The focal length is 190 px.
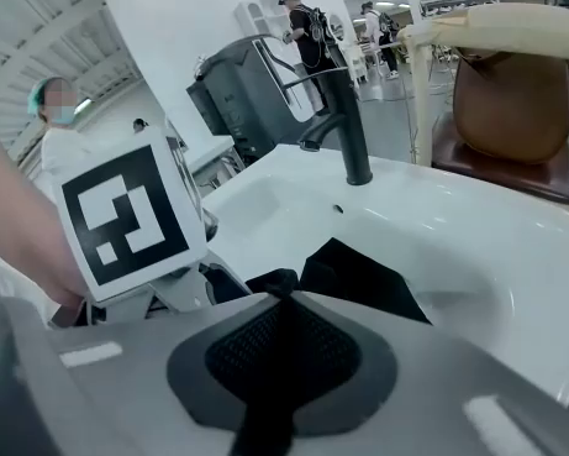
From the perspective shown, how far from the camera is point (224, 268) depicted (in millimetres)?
188

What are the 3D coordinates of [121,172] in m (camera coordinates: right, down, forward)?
(-0.073, -0.022, 0.066)

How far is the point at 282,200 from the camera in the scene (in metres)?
0.488

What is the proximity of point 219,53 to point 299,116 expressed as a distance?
84.2 cm

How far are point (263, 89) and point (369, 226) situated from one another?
1.482m

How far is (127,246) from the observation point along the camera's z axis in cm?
7.1

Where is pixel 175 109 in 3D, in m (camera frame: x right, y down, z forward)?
(-1.039, -1.083, 1.407)

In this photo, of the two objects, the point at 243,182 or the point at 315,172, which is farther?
the point at 243,182

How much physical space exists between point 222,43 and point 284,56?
1.446 m

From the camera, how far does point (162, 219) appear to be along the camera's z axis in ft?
0.248

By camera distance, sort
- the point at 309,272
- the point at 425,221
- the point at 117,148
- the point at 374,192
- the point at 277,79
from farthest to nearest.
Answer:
the point at 277,79 > the point at 309,272 > the point at 374,192 > the point at 425,221 > the point at 117,148

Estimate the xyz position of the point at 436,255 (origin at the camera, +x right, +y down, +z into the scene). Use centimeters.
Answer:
(17.8, 3.7, 18.6)

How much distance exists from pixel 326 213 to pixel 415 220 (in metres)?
0.165

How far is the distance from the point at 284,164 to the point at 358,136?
0.251 meters

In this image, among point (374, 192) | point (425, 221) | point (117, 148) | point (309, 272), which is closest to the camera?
point (117, 148)

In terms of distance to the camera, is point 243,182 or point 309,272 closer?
point 309,272

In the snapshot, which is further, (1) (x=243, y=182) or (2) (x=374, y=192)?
(1) (x=243, y=182)

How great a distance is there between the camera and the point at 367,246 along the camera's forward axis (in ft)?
0.968

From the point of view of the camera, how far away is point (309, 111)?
1.521 metres

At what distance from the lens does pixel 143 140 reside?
67 mm

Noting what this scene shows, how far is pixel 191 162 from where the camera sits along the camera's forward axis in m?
1.003

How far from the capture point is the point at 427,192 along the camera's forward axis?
0.715 feet

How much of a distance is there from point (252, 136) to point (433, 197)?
156.4 cm
